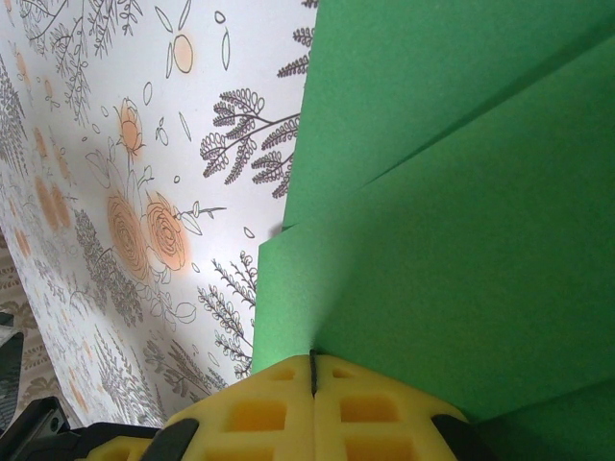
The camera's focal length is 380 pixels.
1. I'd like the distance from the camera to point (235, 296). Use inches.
4.4
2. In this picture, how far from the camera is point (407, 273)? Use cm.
6.7
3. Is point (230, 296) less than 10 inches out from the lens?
yes
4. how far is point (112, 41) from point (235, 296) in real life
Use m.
0.092
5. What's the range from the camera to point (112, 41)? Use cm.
12.1
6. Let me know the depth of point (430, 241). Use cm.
6.2
